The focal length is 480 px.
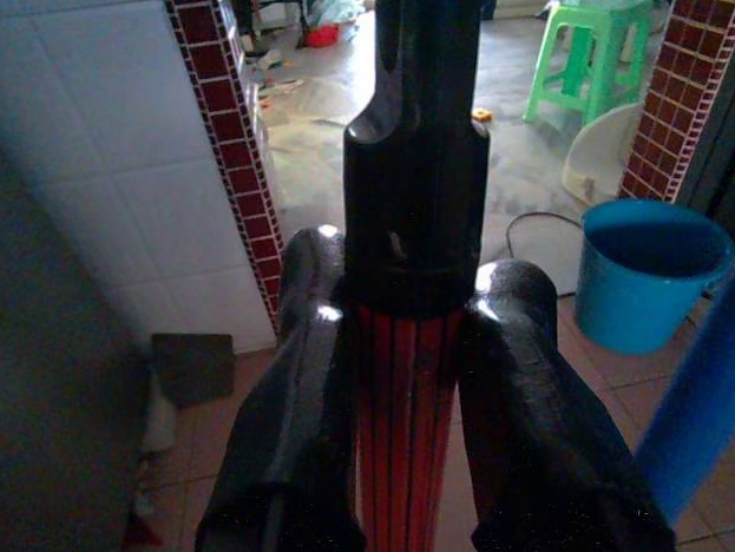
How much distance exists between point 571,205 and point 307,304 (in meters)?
1.433

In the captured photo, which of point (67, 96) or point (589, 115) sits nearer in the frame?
point (67, 96)

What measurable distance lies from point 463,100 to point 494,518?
0.057 meters

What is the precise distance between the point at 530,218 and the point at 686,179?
410mm

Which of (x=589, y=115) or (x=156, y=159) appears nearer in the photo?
(x=156, y=159)

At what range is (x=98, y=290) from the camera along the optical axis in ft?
2.815

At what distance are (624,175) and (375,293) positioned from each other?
1.256m

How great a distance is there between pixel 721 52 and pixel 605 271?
44.2cm

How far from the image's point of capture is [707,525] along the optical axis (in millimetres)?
731

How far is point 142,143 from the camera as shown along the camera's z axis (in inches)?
29.50

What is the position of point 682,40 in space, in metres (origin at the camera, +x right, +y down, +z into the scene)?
(0.615, -0.459, 0.927)

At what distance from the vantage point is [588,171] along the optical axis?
135.1 centimetres

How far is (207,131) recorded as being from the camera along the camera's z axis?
0.750m

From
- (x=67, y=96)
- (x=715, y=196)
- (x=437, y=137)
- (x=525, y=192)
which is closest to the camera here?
(x=437, y=137)

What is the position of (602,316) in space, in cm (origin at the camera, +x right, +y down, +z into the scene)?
(46.3, 8.0, 94.1)

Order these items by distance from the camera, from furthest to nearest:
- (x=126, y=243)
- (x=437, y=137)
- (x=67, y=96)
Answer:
(x=126, y=243) → (x=67, y=96) → (x=437, y=137)

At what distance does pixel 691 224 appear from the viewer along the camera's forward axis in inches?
36.08

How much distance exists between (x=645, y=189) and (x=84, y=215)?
45.09 inches

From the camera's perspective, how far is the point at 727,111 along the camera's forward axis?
911mm

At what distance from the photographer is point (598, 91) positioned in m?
1.545

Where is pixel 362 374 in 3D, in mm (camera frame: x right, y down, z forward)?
(-1, 19, 91)

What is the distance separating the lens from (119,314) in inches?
36.58

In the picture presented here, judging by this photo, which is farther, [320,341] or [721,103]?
[721,103]
